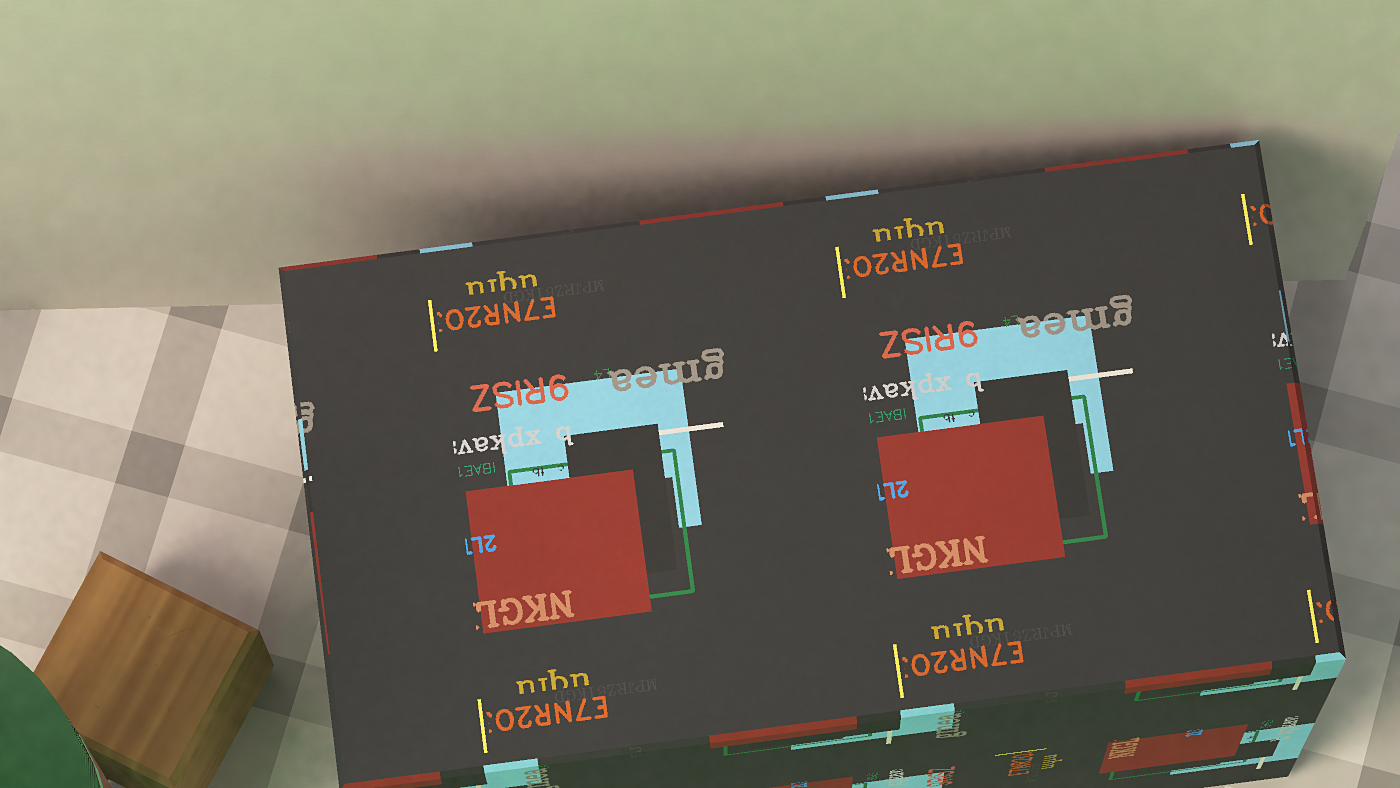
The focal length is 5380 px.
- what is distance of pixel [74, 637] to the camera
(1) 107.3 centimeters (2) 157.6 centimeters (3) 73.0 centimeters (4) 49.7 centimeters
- (3)
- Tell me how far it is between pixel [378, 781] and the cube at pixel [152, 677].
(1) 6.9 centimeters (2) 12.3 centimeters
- (1)
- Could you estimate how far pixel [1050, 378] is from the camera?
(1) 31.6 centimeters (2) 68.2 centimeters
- (2)
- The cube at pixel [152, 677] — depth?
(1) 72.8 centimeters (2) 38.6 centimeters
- (1)
